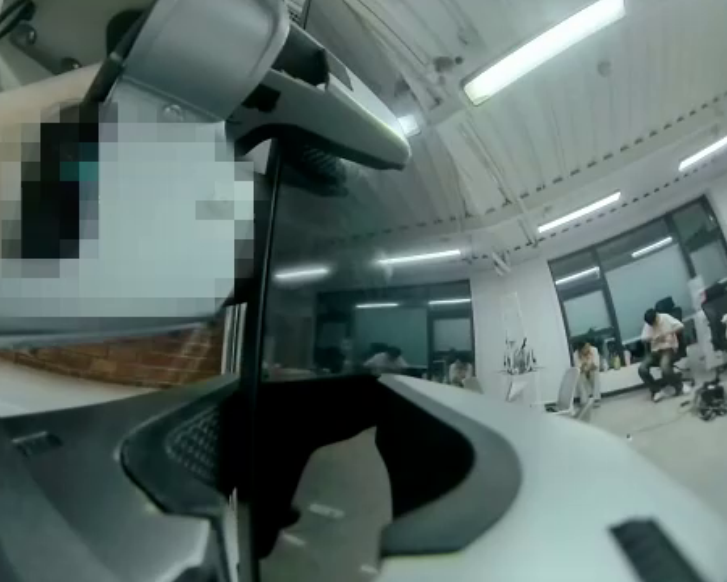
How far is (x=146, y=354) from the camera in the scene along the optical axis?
71.6 cm

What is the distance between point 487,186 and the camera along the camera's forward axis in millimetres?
2641

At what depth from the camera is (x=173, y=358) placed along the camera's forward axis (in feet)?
2.62

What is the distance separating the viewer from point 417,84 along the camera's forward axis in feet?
4.57

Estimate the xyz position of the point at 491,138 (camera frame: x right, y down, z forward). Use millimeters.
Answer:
(1250, -1358, 1932)

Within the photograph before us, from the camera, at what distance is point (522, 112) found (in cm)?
163.6

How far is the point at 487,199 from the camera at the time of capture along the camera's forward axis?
289.6 centimetres

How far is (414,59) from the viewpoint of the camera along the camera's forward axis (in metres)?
1.20

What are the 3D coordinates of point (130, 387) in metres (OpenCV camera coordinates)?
(-0.839, 0.396, 0.635)

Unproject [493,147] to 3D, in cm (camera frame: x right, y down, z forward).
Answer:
(131.8, -133.0, 205.3)

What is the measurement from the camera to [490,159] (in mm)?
2190

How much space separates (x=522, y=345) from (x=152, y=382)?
4.18 m

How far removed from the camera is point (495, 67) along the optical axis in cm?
94.7
